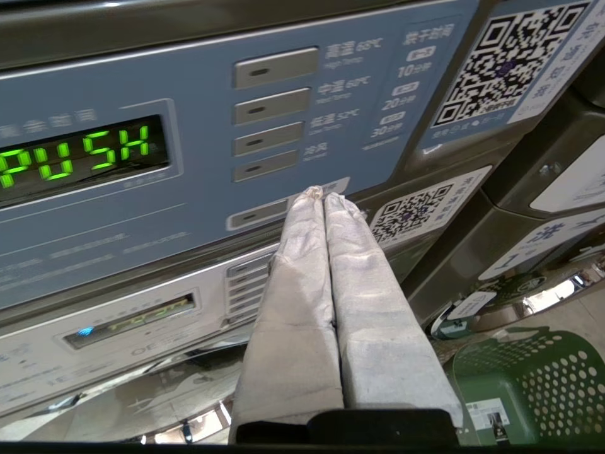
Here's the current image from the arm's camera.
### From the camera, how far is the green perforated laundry basket at pixel (544, 391) in cm?
100.1

### From the camera, how far is the surface at (90, 173) in cm?
13.6

### From the camera, how far is the surface at (150, 97) in cm?
12.6

### From the camera, how far is the surface at (65, 262) in cm?
16.5

### From the camera, how far is the surface at (190, 331) in cm?
29.9

### From the camera, how far is the surface at (140, 260) in cm?
19.1

### Which is at less depth: the surface at (593, 316) or the surface at (75, 197)?
surface at (75, 197)

### Estimate the real-world distance between the surface at (593, 316) and the green perforated laundry basket at pixel (544, 391). Report lengths in cm.
55.2

